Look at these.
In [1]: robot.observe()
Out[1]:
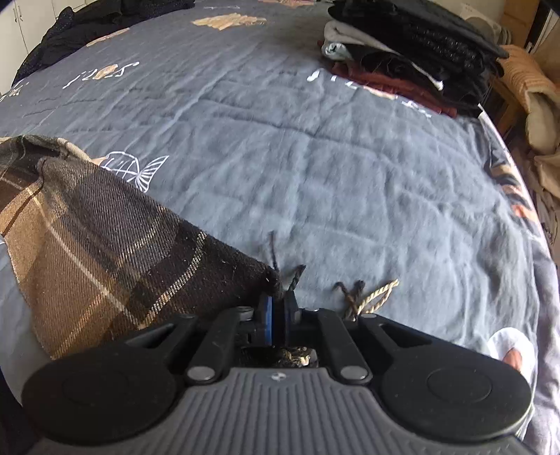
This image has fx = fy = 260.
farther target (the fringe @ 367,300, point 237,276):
the fringe @ 367,300
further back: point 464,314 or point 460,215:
point 460,215
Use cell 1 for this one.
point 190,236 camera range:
6.0 inches
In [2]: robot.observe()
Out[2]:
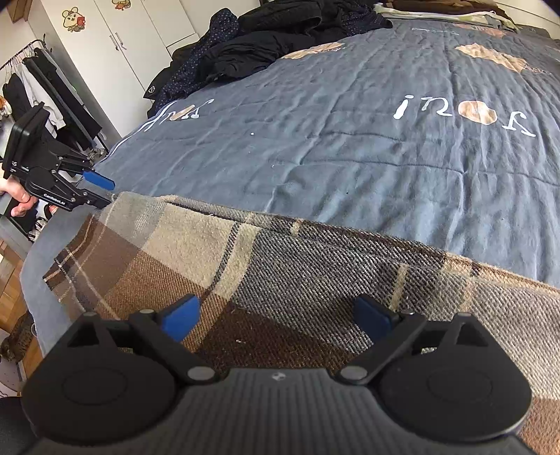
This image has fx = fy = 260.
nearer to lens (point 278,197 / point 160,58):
point 278,197
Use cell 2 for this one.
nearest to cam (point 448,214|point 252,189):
point 448,214
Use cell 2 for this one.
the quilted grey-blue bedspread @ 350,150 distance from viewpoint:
10.0 inches
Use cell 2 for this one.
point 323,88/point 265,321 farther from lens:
point 323,88
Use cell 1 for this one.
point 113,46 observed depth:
19.7 inches
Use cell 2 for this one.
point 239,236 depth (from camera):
7.7 inches
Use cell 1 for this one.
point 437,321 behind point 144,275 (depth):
0.9 inches
